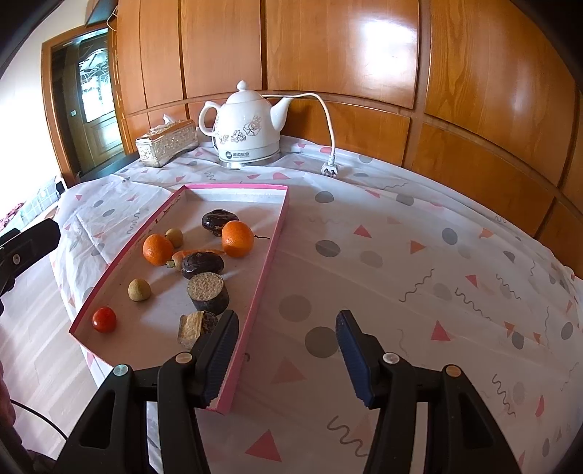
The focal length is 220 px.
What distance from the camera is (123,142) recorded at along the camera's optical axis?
1.940 metres

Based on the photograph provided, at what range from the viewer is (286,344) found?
0.181m

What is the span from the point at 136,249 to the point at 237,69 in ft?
1.833

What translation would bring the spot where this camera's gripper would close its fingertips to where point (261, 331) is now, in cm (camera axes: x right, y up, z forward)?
(-2.3, -3.2, 6.0)

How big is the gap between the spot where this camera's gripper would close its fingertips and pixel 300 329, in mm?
71

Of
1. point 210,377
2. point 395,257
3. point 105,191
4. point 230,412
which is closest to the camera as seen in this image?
point 210,377

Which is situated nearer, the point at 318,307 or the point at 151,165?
the point at 318,307

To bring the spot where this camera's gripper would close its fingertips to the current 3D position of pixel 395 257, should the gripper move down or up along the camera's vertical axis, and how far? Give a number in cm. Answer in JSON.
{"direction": "up", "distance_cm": 3.2}

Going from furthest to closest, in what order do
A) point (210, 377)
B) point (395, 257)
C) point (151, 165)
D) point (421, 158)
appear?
1. point (151, 165)
2. point (421, 158)
3. point (395, 257)
4. point (210, 377)

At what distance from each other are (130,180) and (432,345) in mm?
702

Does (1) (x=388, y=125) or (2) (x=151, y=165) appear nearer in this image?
(1) (x=388, y=125)

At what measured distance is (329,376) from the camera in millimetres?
160

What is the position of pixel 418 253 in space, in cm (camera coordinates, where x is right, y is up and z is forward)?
(18.0, 0.1, 26.8)

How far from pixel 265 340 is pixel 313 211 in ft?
0.670

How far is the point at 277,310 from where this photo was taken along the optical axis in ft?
0.677

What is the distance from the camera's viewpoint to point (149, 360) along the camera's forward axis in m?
0.160

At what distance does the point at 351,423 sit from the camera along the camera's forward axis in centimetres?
13.0

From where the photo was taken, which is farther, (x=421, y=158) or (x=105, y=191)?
(x=105, y=191)

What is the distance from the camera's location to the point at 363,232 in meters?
0.292

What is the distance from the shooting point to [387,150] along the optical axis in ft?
1.352

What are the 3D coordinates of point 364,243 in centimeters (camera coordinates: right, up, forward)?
(10.2, 1.4, 27.7)

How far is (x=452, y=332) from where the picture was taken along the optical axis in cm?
18.2

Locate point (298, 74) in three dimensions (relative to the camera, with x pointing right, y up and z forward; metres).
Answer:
(0.031, 0.419, 0.399)

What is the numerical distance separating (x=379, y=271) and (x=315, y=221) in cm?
11.2

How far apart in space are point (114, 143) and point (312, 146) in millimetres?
4333

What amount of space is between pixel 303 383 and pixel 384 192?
0.305 metres

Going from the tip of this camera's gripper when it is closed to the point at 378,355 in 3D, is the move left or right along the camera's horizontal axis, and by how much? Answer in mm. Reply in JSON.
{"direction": "right", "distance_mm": 35}
